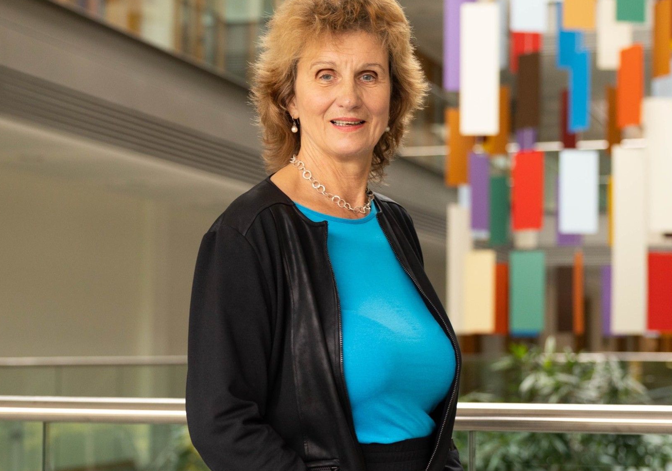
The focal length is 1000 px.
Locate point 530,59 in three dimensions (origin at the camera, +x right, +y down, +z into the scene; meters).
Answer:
(1.67, -1.51, 8.50)

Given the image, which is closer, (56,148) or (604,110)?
(56,148)

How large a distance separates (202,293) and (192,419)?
0.19 m

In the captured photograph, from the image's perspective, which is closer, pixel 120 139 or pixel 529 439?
pixel 529 439

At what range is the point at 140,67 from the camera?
9163 mm

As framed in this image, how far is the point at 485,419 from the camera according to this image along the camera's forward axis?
8.15 feet

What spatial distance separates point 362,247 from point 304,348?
0.25 metres

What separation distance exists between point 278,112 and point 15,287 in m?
10.3

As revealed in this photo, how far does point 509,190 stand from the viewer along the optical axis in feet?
30.5

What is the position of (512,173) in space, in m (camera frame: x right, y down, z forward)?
(1.50, -0.53, 8.43)

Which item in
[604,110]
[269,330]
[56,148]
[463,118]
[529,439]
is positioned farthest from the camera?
[604,110]

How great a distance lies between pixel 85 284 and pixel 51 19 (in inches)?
201

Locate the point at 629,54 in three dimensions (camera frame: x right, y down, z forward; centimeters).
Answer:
(243, -150, 819)

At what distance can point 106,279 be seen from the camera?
1292cm

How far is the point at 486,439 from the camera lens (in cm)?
341

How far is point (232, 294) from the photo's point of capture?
148 centimetres

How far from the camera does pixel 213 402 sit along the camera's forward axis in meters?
1.45

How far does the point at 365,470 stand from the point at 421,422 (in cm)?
14

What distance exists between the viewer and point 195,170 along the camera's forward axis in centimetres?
1014

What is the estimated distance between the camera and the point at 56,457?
3.30m

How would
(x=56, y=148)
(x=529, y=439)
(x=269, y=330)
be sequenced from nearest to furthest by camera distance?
(x=269, y=330), (x=529, y=439), (x=56, y=148)

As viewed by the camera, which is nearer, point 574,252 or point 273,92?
point 273,92

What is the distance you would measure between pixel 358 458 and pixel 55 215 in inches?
431
